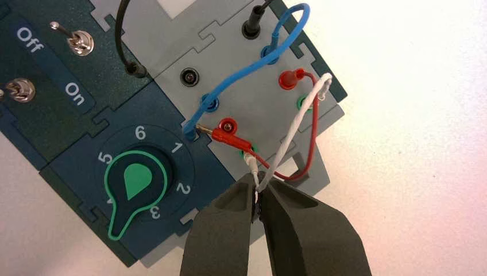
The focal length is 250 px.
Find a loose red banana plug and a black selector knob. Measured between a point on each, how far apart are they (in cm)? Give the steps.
Loose red banana plug: pixel (231, 140), depth ~ 17.7 cm
Black selector knob: pixel (138, 177), depth ~ 16.4 cm
Difference across the image ~ 6.7 cm
Depth difference = 17.7 - 16.4 = 1.3 cm
Distance = sqrt(difference across the image**2 + depth difference**2) = sqrt(6.7**2 + 1.3**2) = 6.8 cm
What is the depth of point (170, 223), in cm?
19.0
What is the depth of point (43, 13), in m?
0.169
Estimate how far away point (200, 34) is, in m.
0.178
